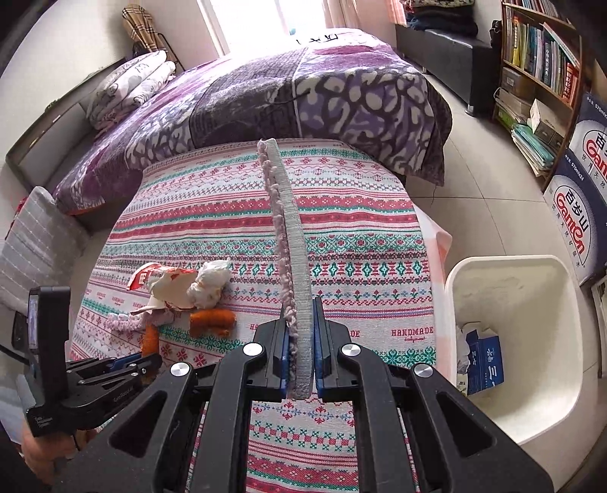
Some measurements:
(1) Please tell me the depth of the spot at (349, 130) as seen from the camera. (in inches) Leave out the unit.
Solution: 16.2
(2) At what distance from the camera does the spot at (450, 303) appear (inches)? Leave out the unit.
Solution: 7.7
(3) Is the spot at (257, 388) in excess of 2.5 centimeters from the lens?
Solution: Yes.
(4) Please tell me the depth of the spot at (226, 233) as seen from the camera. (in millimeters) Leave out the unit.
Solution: 310
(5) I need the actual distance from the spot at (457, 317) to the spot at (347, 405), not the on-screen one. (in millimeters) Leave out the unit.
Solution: 289
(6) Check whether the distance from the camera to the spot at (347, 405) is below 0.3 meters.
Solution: Yes.
